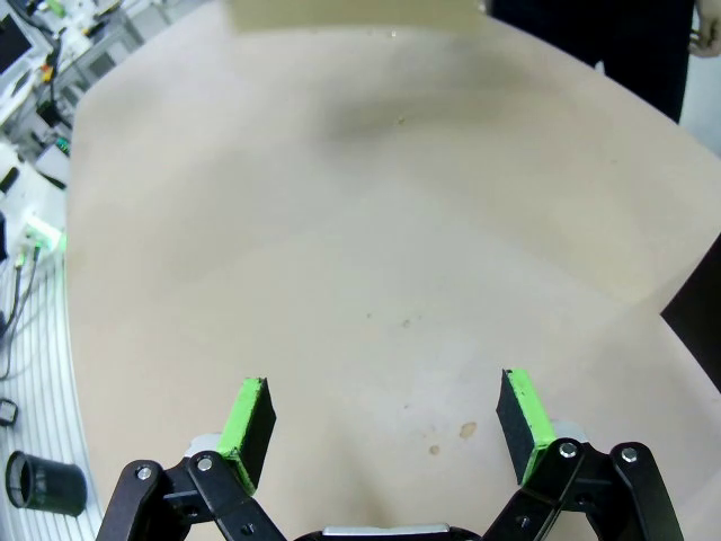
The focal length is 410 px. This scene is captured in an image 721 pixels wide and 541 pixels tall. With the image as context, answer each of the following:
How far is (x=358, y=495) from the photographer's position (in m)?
0.22

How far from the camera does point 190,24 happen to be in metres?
0.69

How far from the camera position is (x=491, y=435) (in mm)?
219

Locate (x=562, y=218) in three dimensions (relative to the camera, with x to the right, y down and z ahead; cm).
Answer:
(14.5, -4.4, 26.8)

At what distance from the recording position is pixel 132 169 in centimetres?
46.7

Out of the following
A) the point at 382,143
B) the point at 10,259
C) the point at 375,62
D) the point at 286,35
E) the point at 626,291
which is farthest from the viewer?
the point at 10,259

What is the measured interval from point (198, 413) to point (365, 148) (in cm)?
26.0

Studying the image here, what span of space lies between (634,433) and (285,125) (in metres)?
0.41

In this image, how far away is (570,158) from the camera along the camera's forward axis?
11.35 inches

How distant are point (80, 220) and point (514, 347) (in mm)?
535

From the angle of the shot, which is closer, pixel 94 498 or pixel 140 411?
pixel 140 411

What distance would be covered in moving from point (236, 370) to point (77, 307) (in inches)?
9.66

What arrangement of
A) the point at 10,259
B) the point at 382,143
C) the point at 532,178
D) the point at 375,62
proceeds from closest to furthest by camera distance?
1. the point at 532,178
2. the point at 382,143
3. the point at 375,62
4. the point at 10,259

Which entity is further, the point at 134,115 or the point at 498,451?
the point at 134,115

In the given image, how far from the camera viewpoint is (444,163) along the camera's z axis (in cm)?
32.0

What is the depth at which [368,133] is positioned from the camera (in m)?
0.36

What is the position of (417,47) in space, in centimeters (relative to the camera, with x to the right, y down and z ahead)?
(6.4, -26.0, 41.0)

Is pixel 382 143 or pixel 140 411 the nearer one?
pixel 140 411

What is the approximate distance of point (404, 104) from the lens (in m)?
0.37

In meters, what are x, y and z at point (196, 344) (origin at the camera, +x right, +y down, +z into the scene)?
(-0.131, 0.052, 0.309)

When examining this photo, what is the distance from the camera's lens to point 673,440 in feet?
0.59

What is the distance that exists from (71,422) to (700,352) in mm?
744

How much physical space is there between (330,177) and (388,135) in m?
0.07
